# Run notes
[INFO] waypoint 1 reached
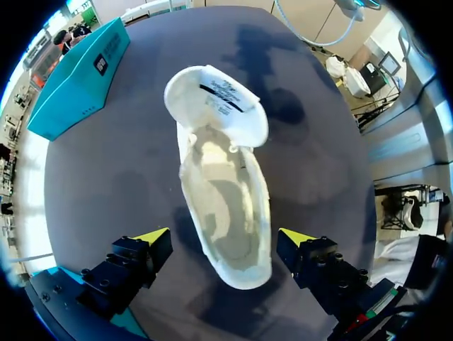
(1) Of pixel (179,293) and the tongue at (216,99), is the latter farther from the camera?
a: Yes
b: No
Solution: b
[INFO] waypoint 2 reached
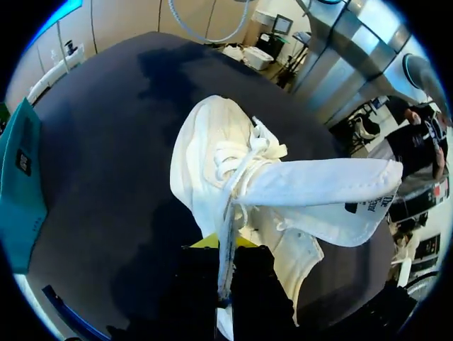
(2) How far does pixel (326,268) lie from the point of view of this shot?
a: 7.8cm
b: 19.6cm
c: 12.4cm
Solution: b
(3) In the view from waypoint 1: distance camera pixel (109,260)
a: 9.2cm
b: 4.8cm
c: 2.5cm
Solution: b
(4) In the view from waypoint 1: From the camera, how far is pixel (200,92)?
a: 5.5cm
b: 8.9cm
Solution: b
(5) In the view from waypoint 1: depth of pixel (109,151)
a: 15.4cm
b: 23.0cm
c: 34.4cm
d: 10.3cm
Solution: b
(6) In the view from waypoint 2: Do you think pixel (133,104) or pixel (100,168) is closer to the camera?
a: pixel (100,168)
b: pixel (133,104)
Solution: a
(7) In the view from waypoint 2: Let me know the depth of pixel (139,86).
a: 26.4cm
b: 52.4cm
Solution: a
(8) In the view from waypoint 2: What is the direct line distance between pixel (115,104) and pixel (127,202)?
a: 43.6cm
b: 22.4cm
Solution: b
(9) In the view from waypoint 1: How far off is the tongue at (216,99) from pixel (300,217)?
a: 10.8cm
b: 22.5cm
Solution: b
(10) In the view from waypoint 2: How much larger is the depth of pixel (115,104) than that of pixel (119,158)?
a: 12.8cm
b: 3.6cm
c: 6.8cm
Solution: b
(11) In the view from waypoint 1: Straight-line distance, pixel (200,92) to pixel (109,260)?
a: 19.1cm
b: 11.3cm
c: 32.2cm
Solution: b
